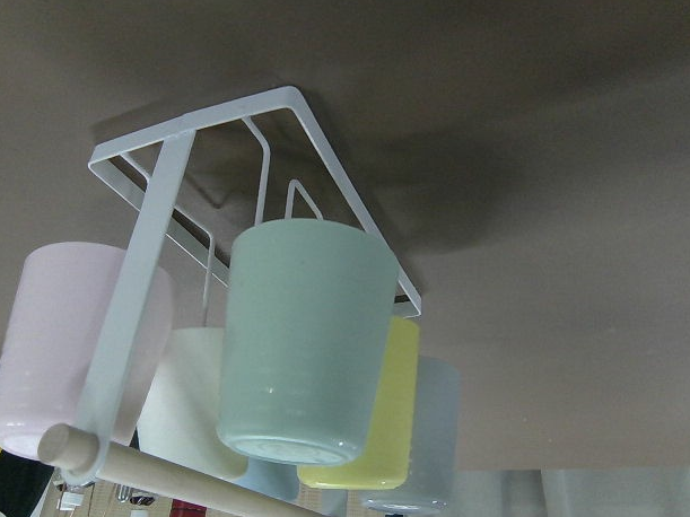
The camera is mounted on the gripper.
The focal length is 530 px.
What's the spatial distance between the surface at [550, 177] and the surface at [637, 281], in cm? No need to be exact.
My estimate is 14 cm.

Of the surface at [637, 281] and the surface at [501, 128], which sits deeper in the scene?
My answer is the surface at [637, 281].

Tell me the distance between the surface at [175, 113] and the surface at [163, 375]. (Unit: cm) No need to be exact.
Roughly 14 cm.

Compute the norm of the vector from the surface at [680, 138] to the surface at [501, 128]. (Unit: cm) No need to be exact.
9 cm or so.

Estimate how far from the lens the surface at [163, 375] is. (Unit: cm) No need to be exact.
28 cm from the camera.

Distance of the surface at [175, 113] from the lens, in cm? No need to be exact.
About 27 cm from the camera.

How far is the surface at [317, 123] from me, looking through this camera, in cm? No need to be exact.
The camera is 27 cm from the surface at [317, 123].

